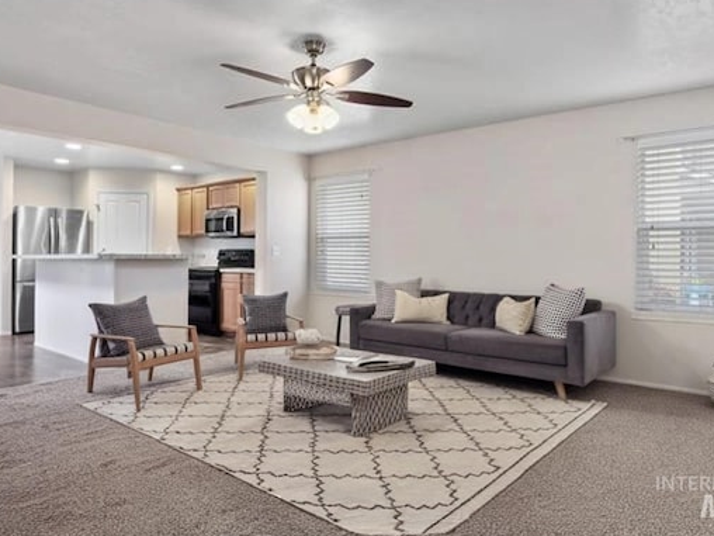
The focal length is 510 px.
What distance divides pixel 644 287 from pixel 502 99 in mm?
2057

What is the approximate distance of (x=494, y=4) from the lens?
2772 millimetres

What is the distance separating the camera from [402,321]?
16.9 ft

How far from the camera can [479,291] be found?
5.40 meters

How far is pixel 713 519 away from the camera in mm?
2159

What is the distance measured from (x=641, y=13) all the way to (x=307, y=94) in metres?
2.05

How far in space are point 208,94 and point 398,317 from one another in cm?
272

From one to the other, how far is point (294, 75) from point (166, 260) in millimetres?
3068

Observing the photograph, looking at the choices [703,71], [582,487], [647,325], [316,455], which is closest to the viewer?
[582,487]

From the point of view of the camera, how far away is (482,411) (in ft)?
12.2

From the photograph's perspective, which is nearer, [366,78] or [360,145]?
[366,78]

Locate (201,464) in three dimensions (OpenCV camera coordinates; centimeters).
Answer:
(-83, 105, 278)

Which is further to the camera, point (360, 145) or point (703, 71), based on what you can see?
point (360, 145)

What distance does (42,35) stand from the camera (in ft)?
10.7

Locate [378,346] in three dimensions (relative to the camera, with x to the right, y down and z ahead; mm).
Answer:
(220, 777, 5078)

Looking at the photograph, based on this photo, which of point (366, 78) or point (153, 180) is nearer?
point (366, 78)

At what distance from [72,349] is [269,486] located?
4.05 m

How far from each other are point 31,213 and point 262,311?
471cm

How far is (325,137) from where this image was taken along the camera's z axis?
19.5ft

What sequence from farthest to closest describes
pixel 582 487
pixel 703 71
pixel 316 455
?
pixel 703 71
pixel 316 455
pixel 582 487

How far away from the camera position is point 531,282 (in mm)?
5034

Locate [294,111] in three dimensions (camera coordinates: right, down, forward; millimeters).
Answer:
(-401, -1007, 3296)

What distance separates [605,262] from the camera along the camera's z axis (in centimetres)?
457
